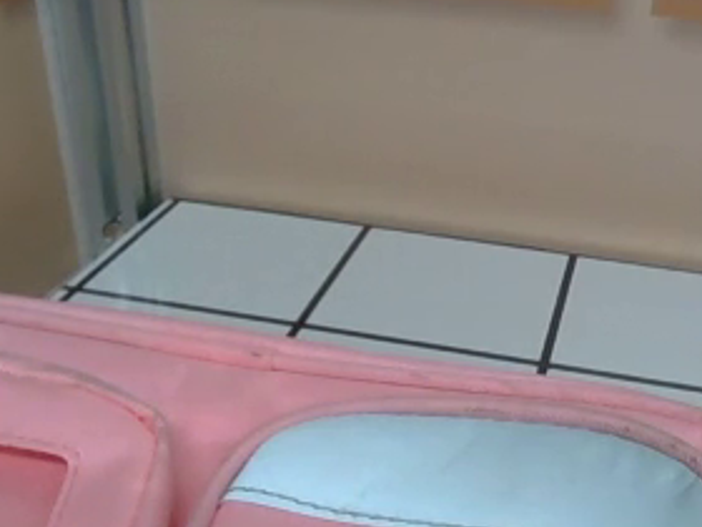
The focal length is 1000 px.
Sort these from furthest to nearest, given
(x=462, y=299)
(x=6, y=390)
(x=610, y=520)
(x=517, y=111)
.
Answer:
(x=517, y=111)
(x=462, y=299)
(x=6, y=390)
(x=610, y=520)

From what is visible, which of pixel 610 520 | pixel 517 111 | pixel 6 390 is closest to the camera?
pixel 610 520

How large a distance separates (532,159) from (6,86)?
24.3cm

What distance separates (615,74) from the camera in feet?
1.517

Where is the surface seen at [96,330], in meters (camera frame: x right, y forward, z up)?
(-0.065, 0.260, -0.017)

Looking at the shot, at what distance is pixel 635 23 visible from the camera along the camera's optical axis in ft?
1.481

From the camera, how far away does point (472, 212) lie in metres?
0.509

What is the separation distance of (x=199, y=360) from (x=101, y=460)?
4.8 cm

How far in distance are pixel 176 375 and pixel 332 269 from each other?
20.2cm

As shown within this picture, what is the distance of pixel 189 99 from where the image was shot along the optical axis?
53.2cm

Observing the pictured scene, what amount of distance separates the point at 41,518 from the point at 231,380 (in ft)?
0.202

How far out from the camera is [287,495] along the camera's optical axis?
0.677 feet

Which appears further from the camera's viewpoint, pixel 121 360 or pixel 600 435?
pixel 121 360

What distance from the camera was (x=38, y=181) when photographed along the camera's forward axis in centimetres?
48.3

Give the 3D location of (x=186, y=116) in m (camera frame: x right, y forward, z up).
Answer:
(-0.084, 0.537, 0.075)

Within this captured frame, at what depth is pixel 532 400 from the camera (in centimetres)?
23.0

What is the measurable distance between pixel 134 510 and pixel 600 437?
102 millimetres

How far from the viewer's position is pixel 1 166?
45.8 centimetres

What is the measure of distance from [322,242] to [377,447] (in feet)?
0.850

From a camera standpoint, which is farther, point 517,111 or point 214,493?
point 517,111

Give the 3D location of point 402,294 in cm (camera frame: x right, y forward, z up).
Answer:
(2.2, 42.6, -1.4)

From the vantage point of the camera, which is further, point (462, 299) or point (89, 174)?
point (89, 174)

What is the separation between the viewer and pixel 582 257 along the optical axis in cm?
45.5
